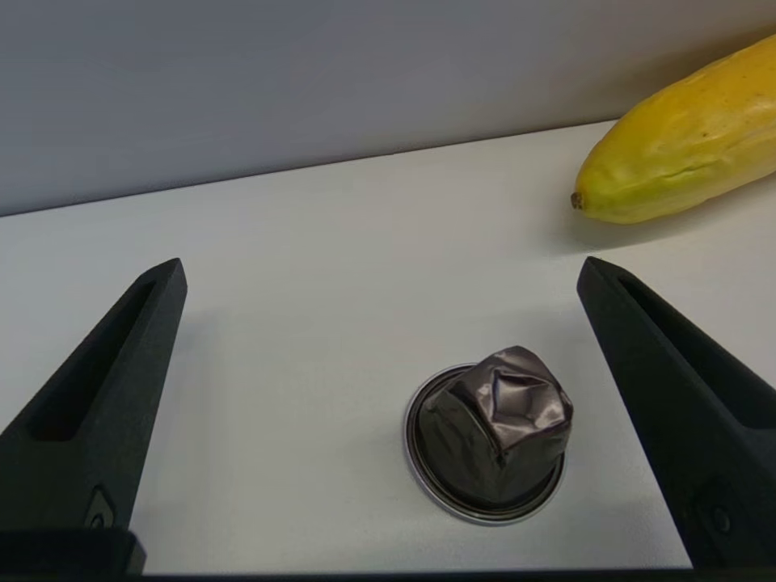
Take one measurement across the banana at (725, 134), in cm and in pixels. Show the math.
Actual span ≈ 3.4 cm
Edges: (700, 69), (745, 184)
Span in pixels = √((745 − 700)² + (184 − 69)²) = 123 px
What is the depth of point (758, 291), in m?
0.149
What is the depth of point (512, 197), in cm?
17.1
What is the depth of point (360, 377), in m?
0.138
